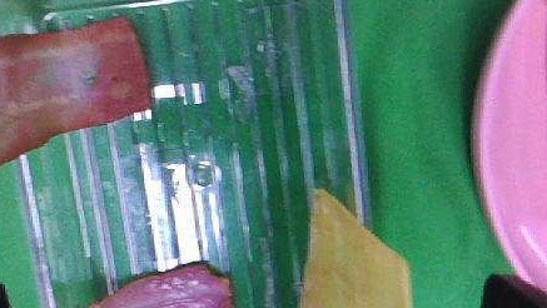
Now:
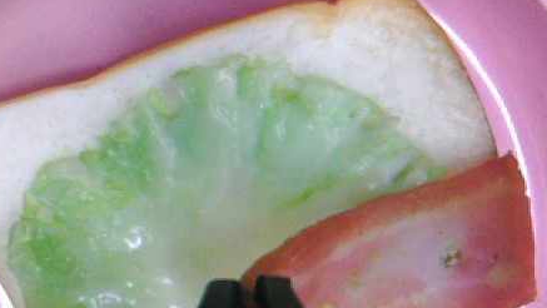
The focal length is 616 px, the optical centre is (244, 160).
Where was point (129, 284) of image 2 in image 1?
out of view
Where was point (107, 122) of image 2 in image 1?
out of view
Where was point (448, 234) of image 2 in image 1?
out of view
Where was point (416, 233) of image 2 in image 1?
out of view
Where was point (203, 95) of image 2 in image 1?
out of view
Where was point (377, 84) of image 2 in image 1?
out of view
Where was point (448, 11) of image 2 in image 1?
out of view
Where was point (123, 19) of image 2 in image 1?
out of view
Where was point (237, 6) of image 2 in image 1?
out of view
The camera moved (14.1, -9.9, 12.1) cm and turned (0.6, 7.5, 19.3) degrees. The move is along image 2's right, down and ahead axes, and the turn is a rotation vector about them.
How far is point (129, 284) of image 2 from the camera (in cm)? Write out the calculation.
Match in image 1: out of view, so can't triangulate
Estimated depth ~ 15.2 cm
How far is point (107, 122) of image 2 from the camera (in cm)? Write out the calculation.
Match in image 1: out of view, so can't triangulate
Estimated depth ~ 15.0 cm
